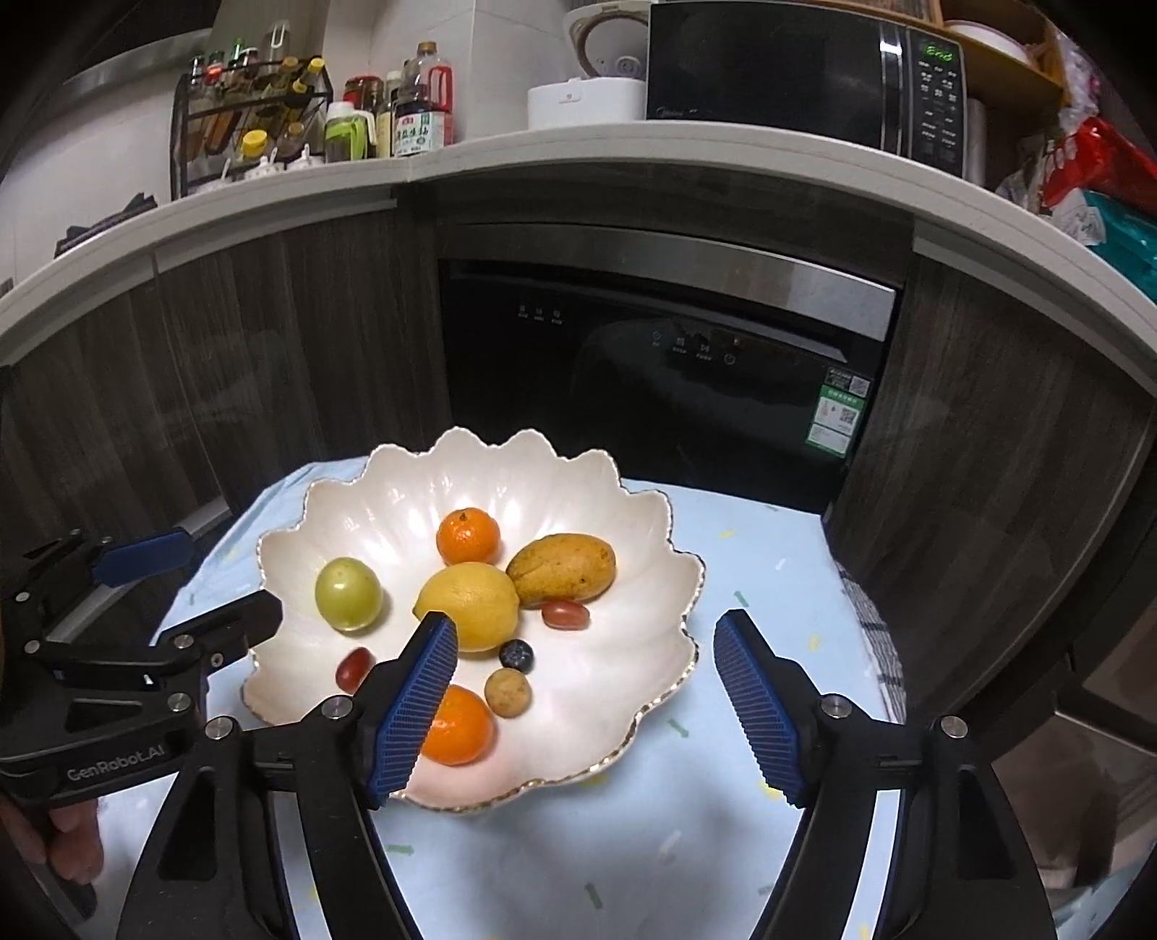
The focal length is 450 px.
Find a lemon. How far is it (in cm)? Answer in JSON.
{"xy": [468, 604], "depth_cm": 23.9}
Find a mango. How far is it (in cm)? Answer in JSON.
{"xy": [562, 568], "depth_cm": 28.3}
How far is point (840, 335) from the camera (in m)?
0.336
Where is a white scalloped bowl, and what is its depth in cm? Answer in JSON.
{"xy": [651, 521], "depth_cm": 29.4}
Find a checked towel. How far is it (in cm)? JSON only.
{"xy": [878, 651], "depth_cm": 26.4}
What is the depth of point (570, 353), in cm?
52.9
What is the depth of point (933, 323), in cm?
27.4
